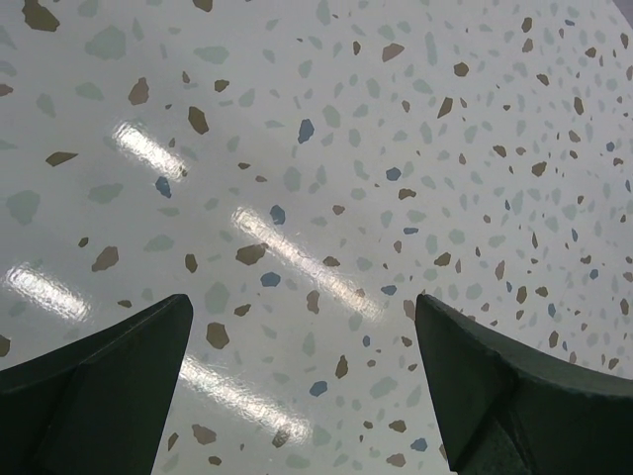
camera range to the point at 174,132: 27.9 cm
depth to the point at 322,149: 32.2 cm
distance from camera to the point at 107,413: 8.9 cm
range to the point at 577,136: 44.3 cm
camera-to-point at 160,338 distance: 12.0 cm
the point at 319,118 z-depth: 32.2 cm
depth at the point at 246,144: 29.9 cm
